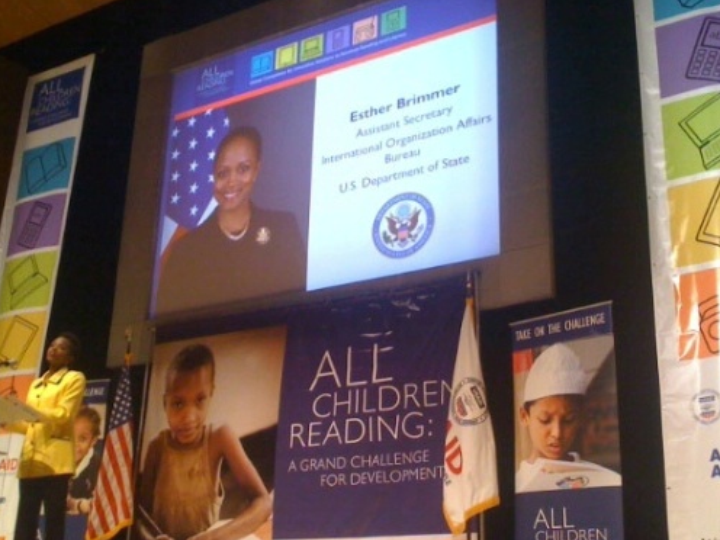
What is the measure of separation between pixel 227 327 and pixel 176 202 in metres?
0.78

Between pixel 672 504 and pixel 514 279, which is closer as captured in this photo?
pixel 672 504

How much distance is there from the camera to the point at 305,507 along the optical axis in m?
4.10

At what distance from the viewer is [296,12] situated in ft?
16.5

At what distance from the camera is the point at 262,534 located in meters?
4.16

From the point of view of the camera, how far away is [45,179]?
19.0ft

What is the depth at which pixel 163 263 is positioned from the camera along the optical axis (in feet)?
16.1

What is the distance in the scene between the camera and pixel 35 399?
158 inches

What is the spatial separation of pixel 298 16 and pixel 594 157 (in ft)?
5.83

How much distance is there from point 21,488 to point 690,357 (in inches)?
105

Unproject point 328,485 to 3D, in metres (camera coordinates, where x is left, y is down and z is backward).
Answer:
(0.13, 0.89, -4.08)

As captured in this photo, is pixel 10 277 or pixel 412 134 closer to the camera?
pixel 412 134

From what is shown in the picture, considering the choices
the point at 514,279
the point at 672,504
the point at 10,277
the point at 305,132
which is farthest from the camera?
the point at 10,277

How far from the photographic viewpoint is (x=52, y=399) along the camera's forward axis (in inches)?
156

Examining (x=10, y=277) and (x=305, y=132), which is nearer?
(x=305, y=132)

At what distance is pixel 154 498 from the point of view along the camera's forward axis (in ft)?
14.8

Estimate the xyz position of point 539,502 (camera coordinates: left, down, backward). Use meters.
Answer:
(-0.65, 0.85, -3.57)

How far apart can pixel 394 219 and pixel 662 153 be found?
114 cm

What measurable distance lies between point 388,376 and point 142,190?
1.83 m

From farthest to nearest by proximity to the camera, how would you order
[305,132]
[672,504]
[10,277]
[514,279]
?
[10,277] → [305,132] → [514,279] → [672,504]

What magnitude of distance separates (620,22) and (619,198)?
2.60 ft

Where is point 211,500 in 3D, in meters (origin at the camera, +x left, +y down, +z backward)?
(0.66, 1.02, -4.36)

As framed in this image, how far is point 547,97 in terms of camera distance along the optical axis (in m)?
4.20
